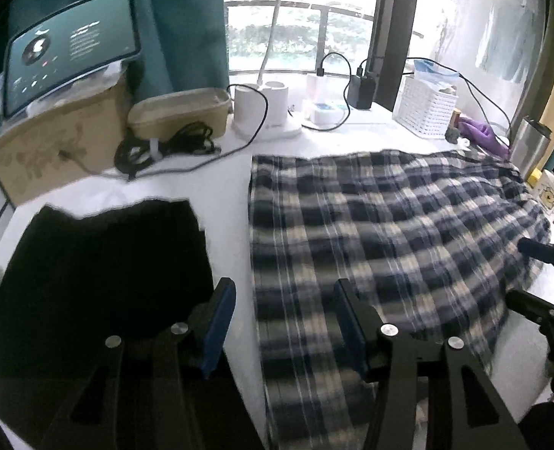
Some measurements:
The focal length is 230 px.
Q1. So how far away from us is the spot at (265, 102) in this picture?
A1. around 311 millimeters

Q2. How far is the spot at (214, 401) from where the picture was taken?
A2. around 110 millimeters

Q3. Which of these two is further from the camera: the spot at (116, 222), the spot at (379, 171)?
A3. the spot at (379, 171)

Q4. How far from the camera would you say the spot at (116, 189) is?
A4. around 240 millimeters

Q5. Seen from the camera, which is farther off, the spot at (256, 86) or the spot at (285, 384)?
A5. the spot at (256, 86)

